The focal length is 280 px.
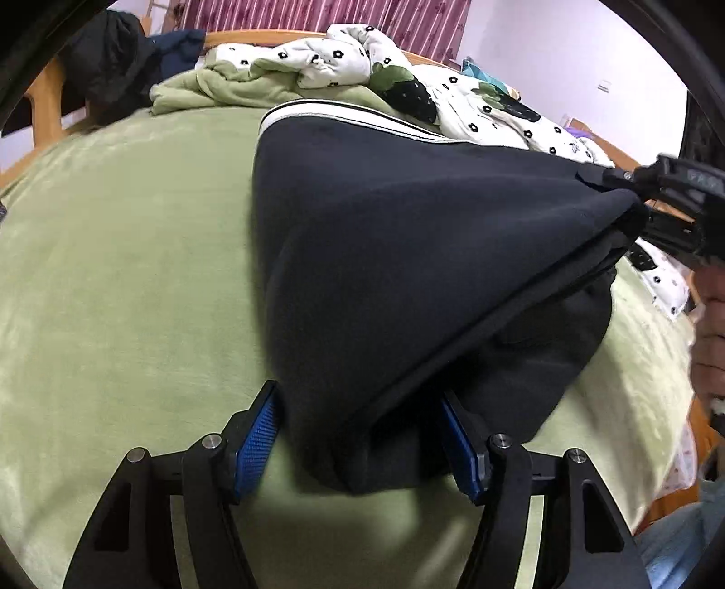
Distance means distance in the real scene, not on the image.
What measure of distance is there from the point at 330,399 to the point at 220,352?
0.232ft

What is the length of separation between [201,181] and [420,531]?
12.35 inches

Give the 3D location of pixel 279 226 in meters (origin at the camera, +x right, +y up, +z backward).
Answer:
(-0.034, 0.038, -0.113)

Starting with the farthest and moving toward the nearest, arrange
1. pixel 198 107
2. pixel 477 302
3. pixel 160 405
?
1. pixel 198 107
2. pixel 160 405
3. pixel 477 302

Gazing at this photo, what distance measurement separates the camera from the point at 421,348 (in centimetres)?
7.0

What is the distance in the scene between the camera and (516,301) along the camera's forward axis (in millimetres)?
68

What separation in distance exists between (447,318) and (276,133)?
0.178 metres

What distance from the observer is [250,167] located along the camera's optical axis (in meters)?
0.256

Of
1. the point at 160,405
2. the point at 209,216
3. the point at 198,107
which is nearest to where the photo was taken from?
the point at 160,405

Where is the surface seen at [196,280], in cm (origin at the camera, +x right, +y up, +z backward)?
(-9.4, 1.9, -14.2)

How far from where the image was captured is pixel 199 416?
97mm

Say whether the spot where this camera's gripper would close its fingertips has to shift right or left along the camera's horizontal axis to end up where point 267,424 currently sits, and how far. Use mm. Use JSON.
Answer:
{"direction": "left", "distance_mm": 33}

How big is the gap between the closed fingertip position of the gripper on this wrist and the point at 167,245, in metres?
0.155

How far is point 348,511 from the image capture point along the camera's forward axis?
3.47 inches

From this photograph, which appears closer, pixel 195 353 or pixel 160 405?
pixel 160 405

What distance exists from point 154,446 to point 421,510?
113mm

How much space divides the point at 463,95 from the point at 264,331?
0.811 meters

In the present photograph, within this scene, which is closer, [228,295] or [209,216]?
[228,295]

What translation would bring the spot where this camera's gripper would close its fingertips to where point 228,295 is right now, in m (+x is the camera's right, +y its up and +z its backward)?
(-0.071, 0.045, -0.010)

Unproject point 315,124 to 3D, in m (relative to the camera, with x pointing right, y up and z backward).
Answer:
(-0.031, 0.134, -0.163)

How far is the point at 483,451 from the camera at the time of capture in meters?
0.069

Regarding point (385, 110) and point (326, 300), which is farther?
point (385, 110)

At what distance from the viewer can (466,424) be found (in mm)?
82

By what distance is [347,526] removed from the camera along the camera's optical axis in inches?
3.30

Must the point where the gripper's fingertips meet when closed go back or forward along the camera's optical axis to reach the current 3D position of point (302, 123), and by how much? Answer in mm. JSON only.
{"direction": "forward", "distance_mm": 34}

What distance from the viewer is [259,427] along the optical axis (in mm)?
85
